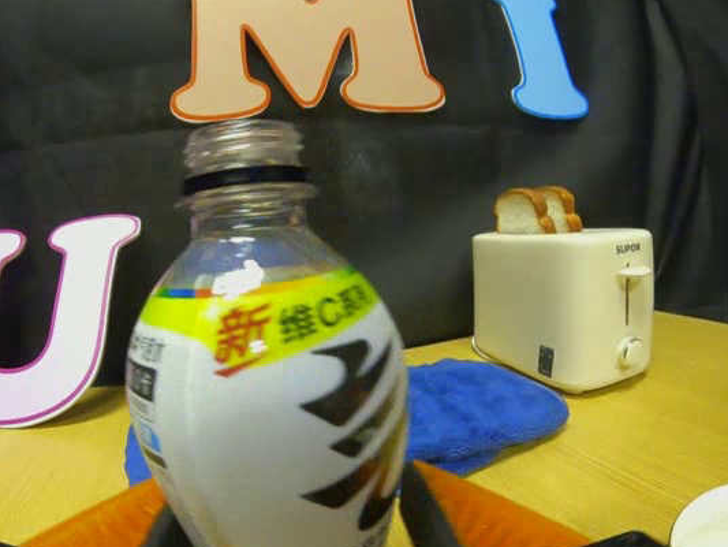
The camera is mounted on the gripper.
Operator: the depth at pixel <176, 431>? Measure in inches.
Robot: 2.7 inches
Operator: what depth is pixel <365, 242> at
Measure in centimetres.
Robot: 53.6 centimetres
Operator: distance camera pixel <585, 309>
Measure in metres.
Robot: 0.346 metres
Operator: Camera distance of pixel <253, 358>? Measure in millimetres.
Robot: 71 millimetres
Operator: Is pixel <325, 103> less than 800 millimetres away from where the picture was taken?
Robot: yep
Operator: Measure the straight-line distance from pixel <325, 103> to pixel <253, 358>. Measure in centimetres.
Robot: 49.5 centimetres
